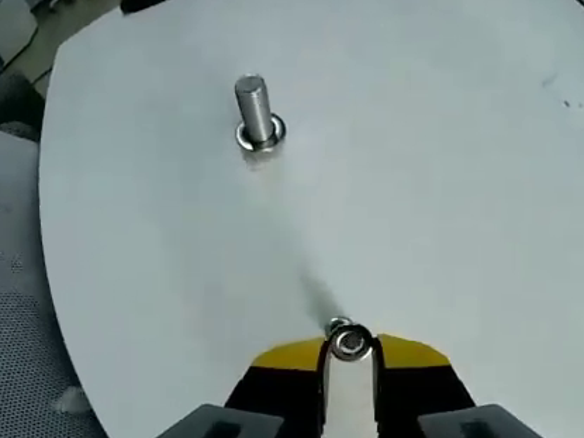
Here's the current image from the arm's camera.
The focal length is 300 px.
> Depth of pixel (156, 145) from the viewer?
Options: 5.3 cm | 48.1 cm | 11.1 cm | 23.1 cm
23.1 cm
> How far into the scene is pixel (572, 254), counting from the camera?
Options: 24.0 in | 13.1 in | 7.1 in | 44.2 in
7.1 in
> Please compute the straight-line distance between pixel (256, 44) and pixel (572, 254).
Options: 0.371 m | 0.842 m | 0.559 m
0.371 m
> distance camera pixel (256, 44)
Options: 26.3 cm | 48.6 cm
26.3 cm
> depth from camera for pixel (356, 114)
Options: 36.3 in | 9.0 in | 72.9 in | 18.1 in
9.0 in
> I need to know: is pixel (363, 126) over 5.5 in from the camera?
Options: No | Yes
Yes
